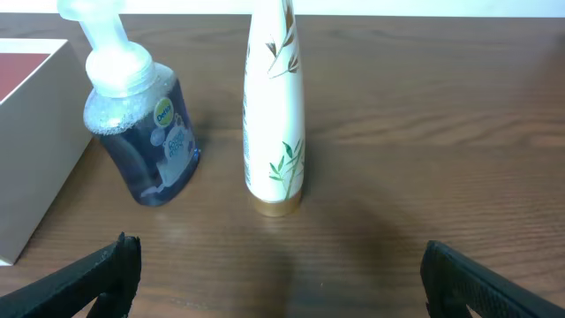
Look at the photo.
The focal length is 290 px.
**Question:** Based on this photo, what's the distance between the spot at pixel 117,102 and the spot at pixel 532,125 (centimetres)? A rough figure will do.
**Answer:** It's about 43cm.

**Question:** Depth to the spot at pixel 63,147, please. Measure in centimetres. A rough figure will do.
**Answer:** That's 28cm.

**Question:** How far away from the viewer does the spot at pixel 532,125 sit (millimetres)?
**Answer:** It's roughly 330mm from the lens.

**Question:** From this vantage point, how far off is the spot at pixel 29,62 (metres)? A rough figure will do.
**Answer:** About 0.27m from the camera.

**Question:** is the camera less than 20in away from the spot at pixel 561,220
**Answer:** yes

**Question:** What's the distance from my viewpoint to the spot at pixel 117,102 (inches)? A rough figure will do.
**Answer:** Estimated at 8in.

